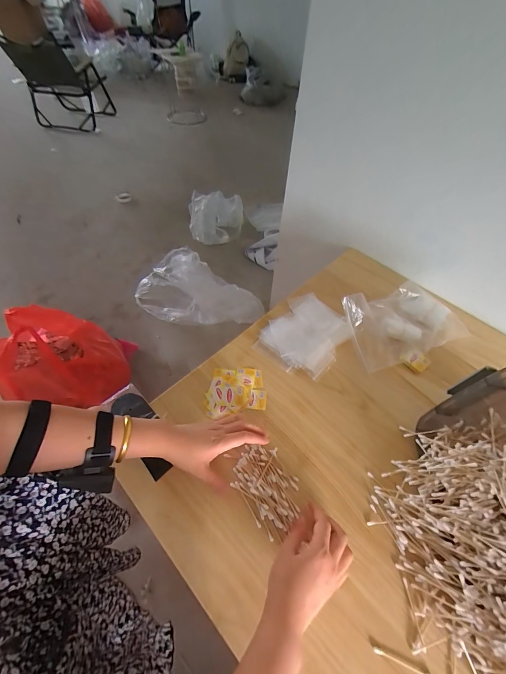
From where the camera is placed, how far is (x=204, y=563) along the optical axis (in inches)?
16.30

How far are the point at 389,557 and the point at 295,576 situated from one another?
171mm

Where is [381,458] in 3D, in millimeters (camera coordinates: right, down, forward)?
(220, 208, 503)

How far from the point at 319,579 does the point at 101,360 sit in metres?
0.810

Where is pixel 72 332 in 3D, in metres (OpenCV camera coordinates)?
(-0.563, -0.014, 0.916)

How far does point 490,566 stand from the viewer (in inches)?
14.77

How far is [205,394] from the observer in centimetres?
56.2

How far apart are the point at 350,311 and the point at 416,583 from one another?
0.453m

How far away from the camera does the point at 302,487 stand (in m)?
0.474

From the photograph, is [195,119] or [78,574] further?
[195,119]

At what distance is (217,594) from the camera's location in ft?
1.300

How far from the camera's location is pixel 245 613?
15.15 inches

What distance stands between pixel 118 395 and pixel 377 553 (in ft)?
1.642

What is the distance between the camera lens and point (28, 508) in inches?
16.86

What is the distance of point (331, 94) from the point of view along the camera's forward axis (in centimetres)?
70.6

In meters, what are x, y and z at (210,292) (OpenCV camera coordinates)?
(-0.177, -0.187, 1.232)

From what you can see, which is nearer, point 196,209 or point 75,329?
point 75,329

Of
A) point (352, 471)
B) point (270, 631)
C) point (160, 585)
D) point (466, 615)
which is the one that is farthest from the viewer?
point (160, 585)

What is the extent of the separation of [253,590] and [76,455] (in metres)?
0.296

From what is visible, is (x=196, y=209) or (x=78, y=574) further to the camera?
(x=196, y=209)

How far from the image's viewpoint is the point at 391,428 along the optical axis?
1.743 feet

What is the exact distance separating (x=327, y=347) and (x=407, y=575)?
0.372 metres

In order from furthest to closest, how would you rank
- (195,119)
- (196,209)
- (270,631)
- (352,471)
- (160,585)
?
(195,119) > (196,209) > (160,585) > (352,471) > (270,631)
